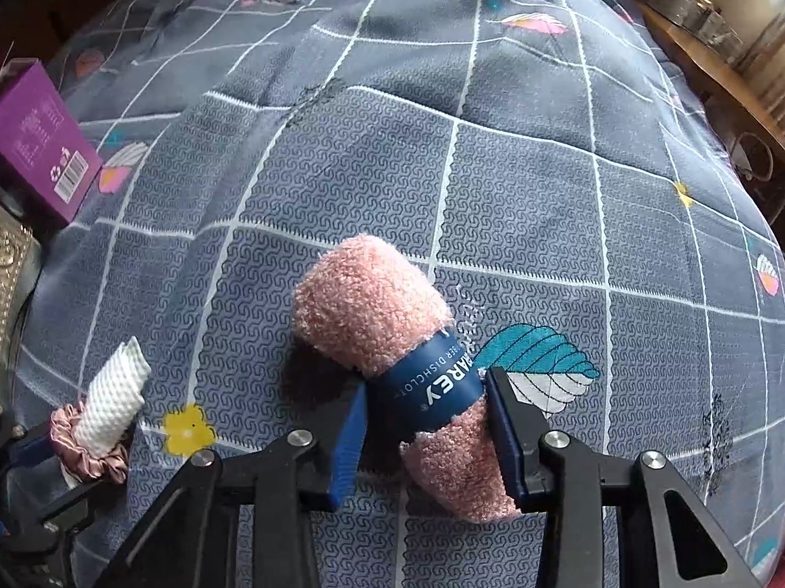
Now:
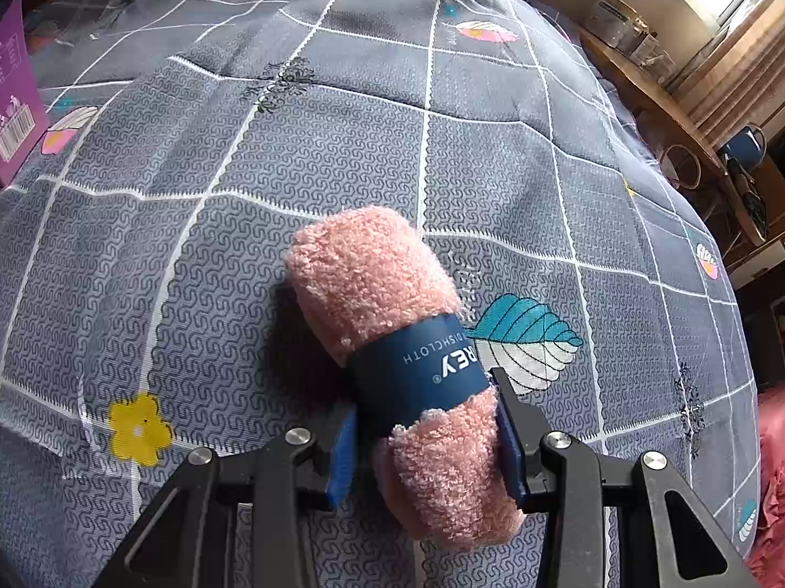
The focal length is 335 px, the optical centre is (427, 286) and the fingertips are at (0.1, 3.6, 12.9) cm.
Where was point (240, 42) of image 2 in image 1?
[274, 68]
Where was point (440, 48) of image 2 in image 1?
[483, 45]
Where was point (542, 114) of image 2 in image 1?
[581, 125]
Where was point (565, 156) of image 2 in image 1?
[612, 165]
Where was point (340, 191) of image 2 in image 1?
[359, 219]
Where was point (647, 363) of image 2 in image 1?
[670, 397]
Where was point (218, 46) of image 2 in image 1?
[252, 76]
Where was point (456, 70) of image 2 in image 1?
[494, 73]
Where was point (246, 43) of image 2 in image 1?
[280, 68]
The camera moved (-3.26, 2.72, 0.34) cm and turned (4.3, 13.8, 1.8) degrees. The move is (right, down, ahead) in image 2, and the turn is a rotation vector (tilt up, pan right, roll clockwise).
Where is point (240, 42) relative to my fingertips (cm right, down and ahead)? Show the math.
Same point in image 1: (274, 68)
Lens distortion: too large to triangulate
Depth by eye ≈ 17.2 cm
Right of the camera ≈ -14.1 cm
Down from the camera ≈ -18.5 cm
Offset = (right, down, depth) - fingertips = (-14.1, -18.5, 17.2) - (0.1, 3.6, 12.9) = (-14.2, -22.1, 4.3) cm
Between the fingers? no
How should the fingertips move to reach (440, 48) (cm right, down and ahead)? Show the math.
Same point in image 1: (483, 45)
Lens distortion: too large to triangulate
Depth by eye ≈ 23.7 cm
Right of the camera ≈ 1.1 cm
Down from the camera ≈ -20.7 cm
Offset = (right, down, depth) - fingertips = (1.1, -20.7, 23.7) - (0.1, 3.6, 12.9) = (1.0, -24.3, 10.8) cm
Between the fingers? no
